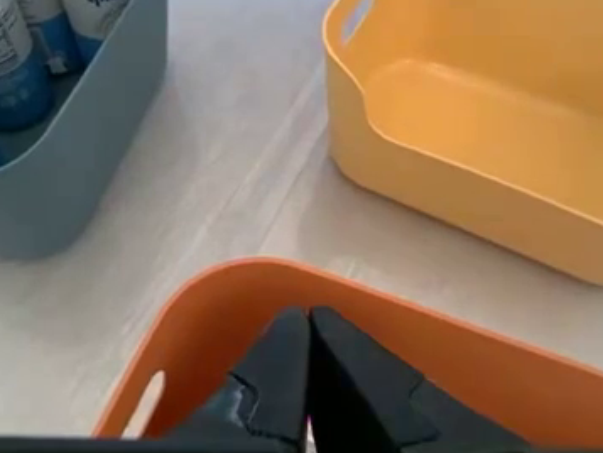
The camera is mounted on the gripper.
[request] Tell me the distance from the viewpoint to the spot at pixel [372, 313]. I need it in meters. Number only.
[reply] 0.251
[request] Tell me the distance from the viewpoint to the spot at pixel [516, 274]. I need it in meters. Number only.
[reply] 0.410
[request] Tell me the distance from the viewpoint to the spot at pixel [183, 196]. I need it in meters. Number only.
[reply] 0.421
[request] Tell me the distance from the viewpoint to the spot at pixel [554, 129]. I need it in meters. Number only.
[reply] 0.484
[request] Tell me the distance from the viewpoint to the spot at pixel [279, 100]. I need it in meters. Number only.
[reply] 0.484
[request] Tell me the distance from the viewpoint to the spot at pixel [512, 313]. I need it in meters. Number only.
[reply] 0.393
